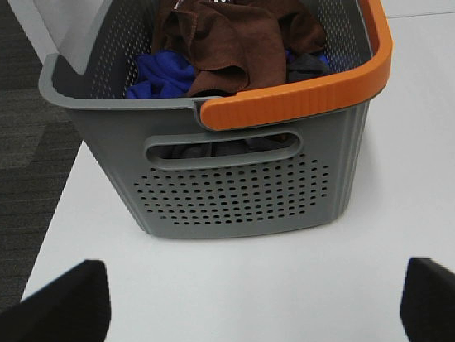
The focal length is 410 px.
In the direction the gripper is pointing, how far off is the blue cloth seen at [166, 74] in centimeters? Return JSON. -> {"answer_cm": 39.0}
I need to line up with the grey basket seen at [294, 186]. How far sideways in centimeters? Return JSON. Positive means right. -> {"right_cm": 3.8}
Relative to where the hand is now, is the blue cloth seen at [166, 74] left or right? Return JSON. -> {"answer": "left"}
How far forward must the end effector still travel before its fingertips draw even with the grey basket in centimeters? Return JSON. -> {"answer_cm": 23.3}
